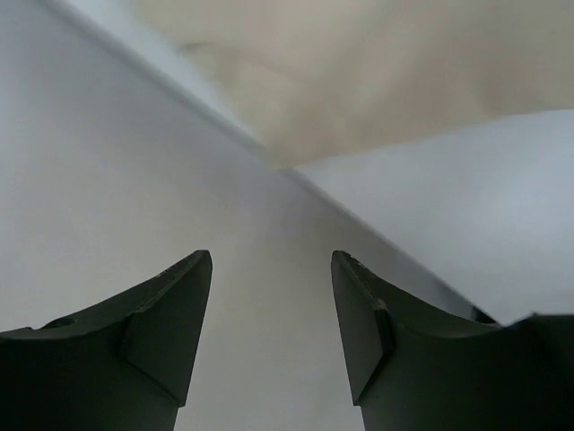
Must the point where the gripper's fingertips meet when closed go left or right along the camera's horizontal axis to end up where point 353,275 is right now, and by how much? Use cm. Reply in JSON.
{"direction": "right", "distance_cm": 2.8}

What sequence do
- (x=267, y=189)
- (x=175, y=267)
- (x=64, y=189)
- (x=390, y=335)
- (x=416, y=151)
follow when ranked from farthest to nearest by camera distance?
(x=267, y=189) > (x=64, y=189) > (x=416, y=151) > (x=175, y=267) > (x=390, y=335)

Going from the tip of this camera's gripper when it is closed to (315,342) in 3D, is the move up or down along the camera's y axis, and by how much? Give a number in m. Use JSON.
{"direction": "down", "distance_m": 0.069}

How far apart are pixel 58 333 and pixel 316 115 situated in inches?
5.88

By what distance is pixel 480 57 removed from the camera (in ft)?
0.411

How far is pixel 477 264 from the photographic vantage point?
0.207 metres

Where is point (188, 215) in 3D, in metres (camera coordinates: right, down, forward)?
(-0.063, -0.003, 0.239)

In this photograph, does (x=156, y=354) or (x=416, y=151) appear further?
(x=416, y=151)

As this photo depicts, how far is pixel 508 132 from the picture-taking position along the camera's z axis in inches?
5.54

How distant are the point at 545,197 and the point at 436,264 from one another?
0.081m

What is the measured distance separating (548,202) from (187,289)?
0.160 m

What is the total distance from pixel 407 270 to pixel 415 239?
3.34 inches

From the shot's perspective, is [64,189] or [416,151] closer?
[416,151]

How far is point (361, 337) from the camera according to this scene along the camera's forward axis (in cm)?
9.6

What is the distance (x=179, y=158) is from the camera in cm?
25.1

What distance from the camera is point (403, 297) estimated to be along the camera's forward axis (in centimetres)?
9.1

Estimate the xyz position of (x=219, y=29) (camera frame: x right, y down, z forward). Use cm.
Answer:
(-2.9, -9.2, 16.6)

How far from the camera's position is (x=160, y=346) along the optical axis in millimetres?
93

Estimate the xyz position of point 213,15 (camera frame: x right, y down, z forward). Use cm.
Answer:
(-3.2, -9.6, 16.2)

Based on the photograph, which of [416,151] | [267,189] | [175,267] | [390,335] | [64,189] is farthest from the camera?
[267,189]

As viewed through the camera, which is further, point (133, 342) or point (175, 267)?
point (175, 267)

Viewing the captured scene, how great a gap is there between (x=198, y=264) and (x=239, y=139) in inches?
6.44

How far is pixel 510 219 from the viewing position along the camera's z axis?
0.568 feet

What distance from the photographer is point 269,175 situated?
276mm

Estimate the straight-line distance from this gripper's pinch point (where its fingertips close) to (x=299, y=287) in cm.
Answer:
11.2

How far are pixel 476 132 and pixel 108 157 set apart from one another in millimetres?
214

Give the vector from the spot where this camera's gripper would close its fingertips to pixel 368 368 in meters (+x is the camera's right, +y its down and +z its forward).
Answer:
(0.027, 0.022, -0.060)
